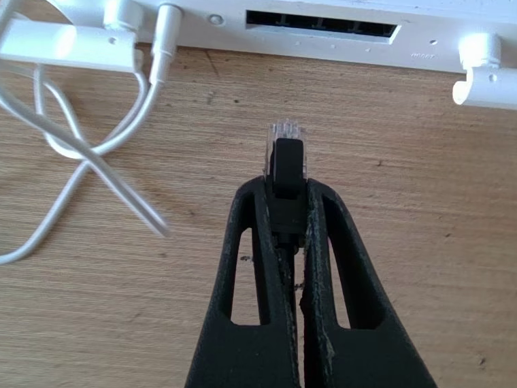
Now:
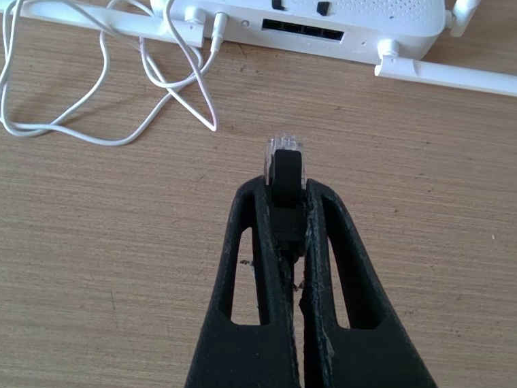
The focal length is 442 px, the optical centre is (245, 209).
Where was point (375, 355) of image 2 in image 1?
on the gripper
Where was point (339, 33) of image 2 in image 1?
[388, 27]
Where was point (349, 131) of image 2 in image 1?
[402, 206]
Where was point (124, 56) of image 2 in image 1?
[9, 89]
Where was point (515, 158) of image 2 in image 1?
out of view
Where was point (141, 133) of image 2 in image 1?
[36, 234]
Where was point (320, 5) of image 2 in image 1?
out of view
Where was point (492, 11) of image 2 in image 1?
out of view
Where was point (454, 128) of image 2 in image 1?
out of view
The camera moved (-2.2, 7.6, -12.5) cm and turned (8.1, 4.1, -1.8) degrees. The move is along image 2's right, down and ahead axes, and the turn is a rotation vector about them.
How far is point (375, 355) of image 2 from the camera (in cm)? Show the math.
Same point in image 1: it moves with the camera, so can't triangulate
Depth by eye ≈ 7.5 cm
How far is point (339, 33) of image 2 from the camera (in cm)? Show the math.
Same point in image 1: (388, 27)
Lens distortion: small
Corrected for the turn = (388, 27) rotated by (-8.1, -4.1, 1.8) degrees = (353, 103)
Shift in y = 103 − 33 = 70 px
Pixels from centre = 103 − 209 = -106 px
Depth = (focal length × move down − pixels from centre × move ahead) / shift = (442 × 7.6 − (-106) × (-12.5)) / 70 = (3359.2 − 1325) / 70 = 2034.2 / 70 = 29.1 cm
